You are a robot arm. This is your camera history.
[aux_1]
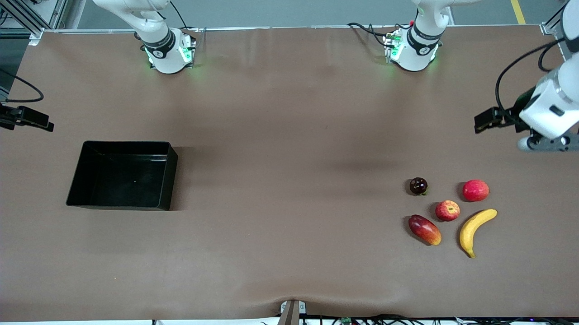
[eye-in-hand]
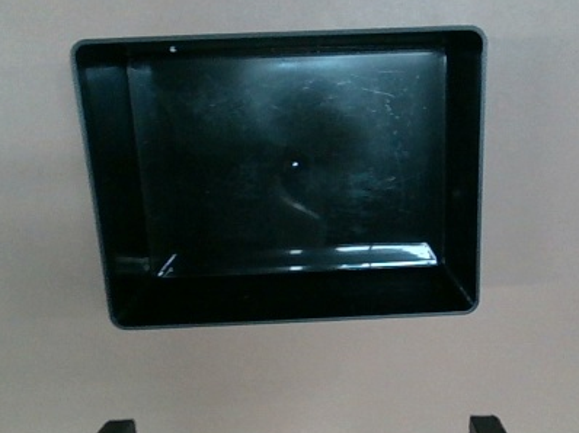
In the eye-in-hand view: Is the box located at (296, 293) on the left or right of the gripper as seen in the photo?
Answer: Left.
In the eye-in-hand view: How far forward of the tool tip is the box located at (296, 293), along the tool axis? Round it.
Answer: 37 cm forward.
